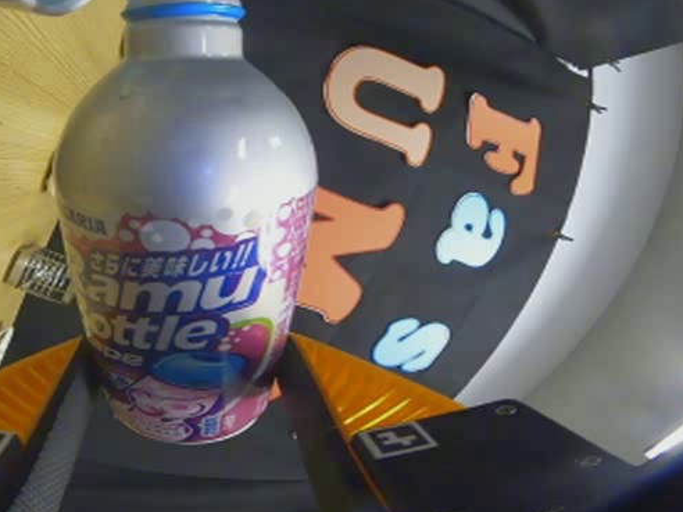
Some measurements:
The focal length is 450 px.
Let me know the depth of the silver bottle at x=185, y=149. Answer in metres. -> The silver bottle at x=185, y=149 sits about 0.080 m away.
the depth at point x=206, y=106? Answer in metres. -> The depth is 0.082 m.
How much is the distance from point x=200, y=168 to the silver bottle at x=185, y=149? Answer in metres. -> ~0.005 m
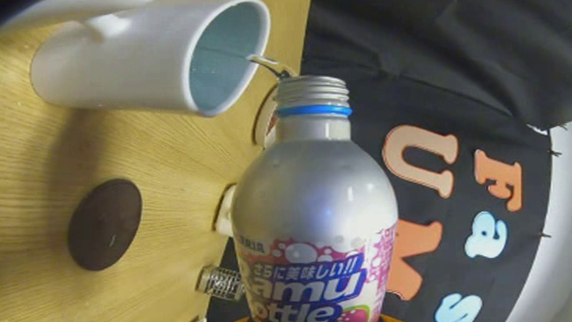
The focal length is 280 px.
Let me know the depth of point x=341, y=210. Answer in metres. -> Point x=341, y=210 sits about 0.087 m away.
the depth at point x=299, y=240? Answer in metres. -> The depth is 0.086 m.
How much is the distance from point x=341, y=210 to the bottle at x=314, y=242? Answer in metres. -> ~0.014 m
